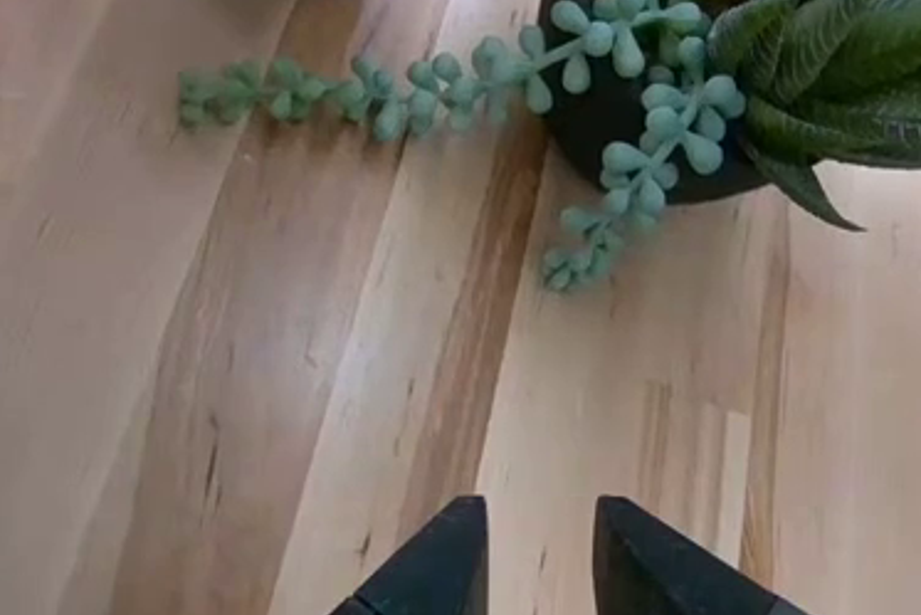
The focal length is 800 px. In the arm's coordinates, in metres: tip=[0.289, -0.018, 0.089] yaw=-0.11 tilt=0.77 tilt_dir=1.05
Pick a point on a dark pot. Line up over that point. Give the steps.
Dark pot: pixel (601, 122)
Going straight down, the gripper lands at: (375, 600)
Gap right in the picture ~ 0.049 m
Gap up in the picture ~ 0.124 m
Picture right, in the arm's axes = (cos(yaw), sin(yaw)) = (cos(-0.11), sin(-0.11)) = (0.994, -0.110)
Picture up, in the arm's axes = (-sin(yaw), cos(yaw)) = (0.110, 0.994)
Move = gap right * picture right + gap up * picture up = 0.049 * (0.994, -0.110) + 0.124 * (0.110, 0.994) = (0.062, 0.118) m
Target = tip + move = (0.289, -0.018) + (0.062, 0.118) = (0.351, 0.100) m
Distance to move = sqrt(0.062**2 + 0.118**2) = 0.133 m
Lined up already (within 0.02 m)? 0.133 >= 0.02, so no
